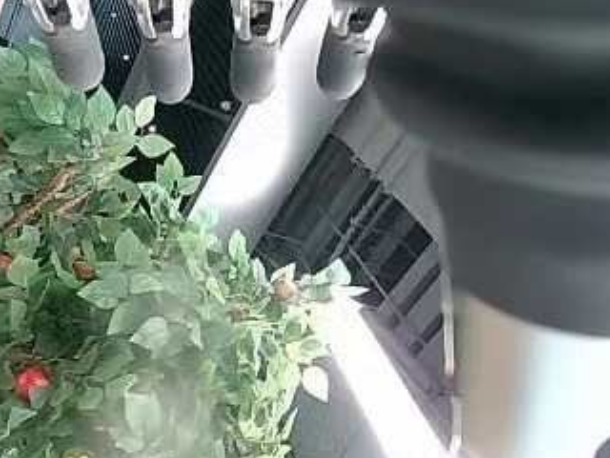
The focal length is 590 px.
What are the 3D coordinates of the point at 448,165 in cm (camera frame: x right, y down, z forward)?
(1.8, -0.8, 8.0)

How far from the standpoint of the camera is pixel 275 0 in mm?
178

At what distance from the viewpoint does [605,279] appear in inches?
3.10

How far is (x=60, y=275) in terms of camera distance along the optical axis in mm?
698

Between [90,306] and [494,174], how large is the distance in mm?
669

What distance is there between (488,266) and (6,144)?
32.11 inches

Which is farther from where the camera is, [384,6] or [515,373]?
[515,373]

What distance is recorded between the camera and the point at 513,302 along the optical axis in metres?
0.088

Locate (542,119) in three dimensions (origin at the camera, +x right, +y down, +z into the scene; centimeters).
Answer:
(2.6, -1.2, 7.0)

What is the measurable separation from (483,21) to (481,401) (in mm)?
74

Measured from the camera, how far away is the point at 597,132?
0.068 m

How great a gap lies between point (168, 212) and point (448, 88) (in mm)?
809

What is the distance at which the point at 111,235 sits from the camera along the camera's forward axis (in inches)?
30.46

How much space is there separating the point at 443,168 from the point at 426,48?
0.054 ft

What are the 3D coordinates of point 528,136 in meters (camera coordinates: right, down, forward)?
(0.025, -0.010, 0.071)

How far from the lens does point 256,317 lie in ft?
2.491

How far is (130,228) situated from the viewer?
80.1 centimetres

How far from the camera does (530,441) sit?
0.381ft

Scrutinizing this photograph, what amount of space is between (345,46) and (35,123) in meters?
0.728
